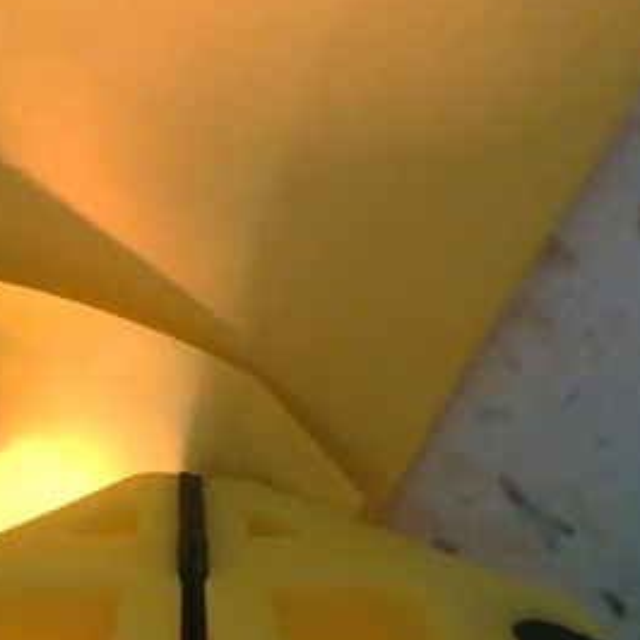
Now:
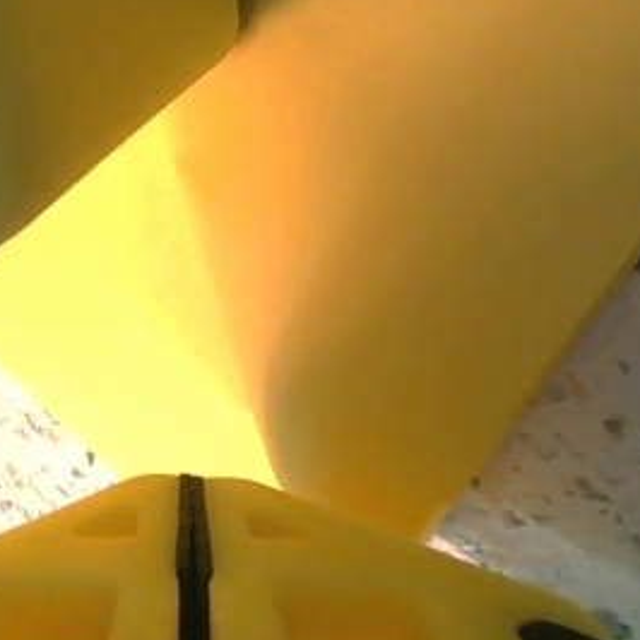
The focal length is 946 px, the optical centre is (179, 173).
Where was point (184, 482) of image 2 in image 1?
on the gripper
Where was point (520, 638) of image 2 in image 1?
on the gripper
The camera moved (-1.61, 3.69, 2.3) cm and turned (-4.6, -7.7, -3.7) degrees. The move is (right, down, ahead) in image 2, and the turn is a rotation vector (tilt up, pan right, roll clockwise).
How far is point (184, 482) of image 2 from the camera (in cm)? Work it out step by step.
Same point in image 1: it moves with the camera, so can't triangulate
Estimated depth ≈ 8.6 cm
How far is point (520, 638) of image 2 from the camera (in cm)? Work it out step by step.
Same point in image 1: it moves with the camera, so can't triangulate
Estimated depth ≈ 5.9 cm
